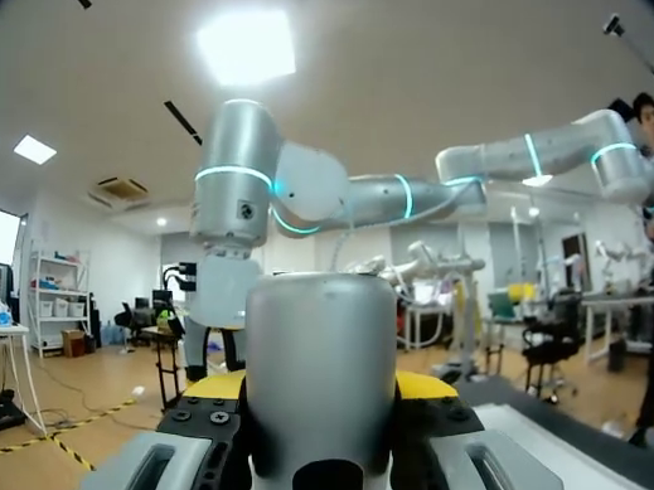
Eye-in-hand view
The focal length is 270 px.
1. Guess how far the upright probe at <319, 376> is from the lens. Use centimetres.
7 cm.
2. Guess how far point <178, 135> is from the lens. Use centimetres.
229 cm.
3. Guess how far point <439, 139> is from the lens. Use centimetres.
267 cm.
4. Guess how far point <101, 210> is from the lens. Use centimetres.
355 cm.
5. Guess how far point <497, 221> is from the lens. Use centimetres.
448 cm.
